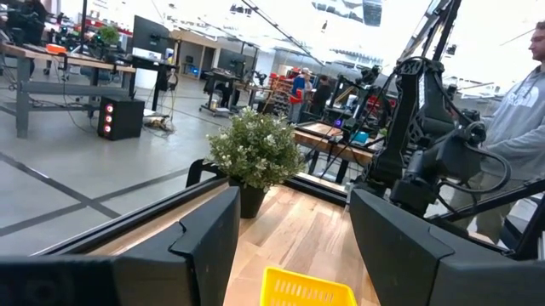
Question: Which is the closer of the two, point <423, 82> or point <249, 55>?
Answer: point <423, 82>

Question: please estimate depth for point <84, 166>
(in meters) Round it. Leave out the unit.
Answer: 2.4

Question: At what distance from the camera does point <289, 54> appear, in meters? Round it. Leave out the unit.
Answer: 4.9

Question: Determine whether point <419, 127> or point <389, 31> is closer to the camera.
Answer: point <419, 127>

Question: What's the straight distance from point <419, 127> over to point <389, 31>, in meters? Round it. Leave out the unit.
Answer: 4.7

